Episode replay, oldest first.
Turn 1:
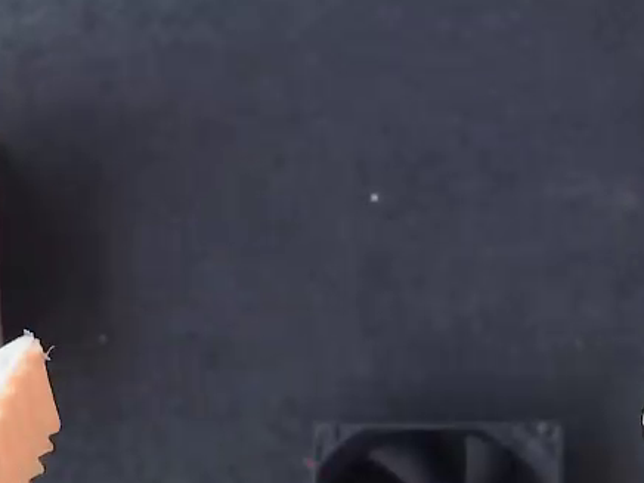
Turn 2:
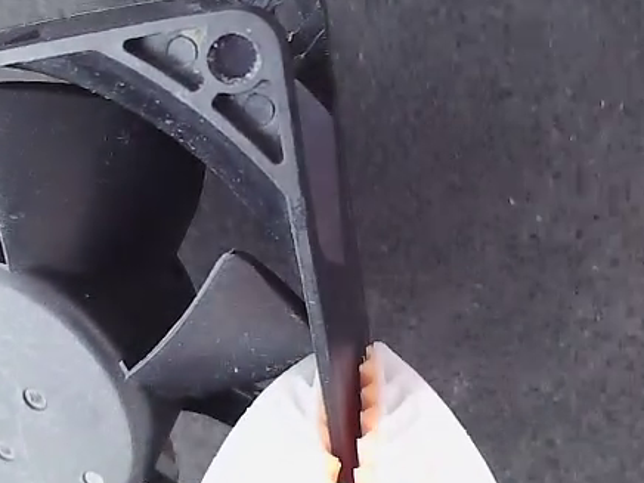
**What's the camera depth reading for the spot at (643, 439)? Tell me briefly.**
Its depth is about 184 mm.

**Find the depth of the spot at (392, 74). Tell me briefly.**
The spot at (392, 74) sits about 161 mm away.

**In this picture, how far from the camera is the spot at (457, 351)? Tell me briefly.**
Somewhere near 181 mm.

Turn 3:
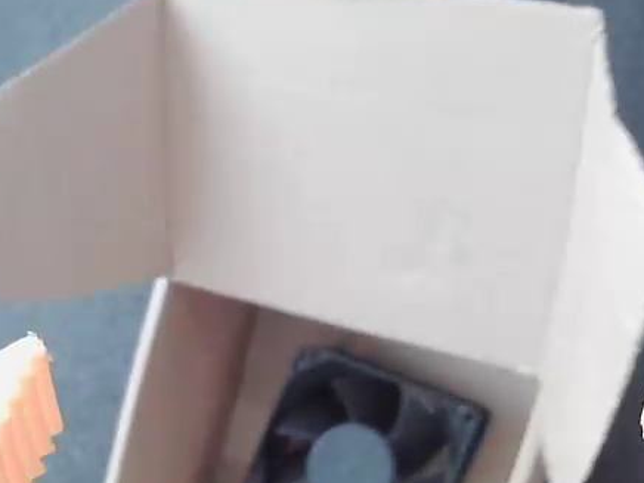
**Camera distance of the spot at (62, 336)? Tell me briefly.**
Somewhere near 474 mm.

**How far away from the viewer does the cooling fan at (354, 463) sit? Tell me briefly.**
About 338 mm from the camera.

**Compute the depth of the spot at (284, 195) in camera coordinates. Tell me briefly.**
Its depth is about 302 mm.

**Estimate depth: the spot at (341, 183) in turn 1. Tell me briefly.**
I'd say 352 mm.

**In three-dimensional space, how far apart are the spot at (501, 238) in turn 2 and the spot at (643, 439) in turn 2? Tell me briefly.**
I'd say 67 mm.

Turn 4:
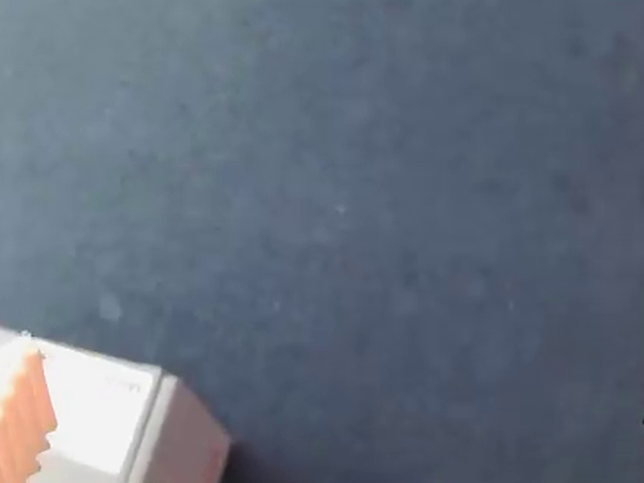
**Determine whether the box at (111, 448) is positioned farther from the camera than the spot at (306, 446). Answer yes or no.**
No.

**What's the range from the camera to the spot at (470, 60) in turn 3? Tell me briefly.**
Its depth is about 256 mm.

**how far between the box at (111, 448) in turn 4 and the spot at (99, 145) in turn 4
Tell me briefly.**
roughly 272 mm

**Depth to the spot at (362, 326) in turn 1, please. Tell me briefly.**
Approximately 335 mm.

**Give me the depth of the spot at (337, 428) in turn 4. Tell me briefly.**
Roughly 398 mm.

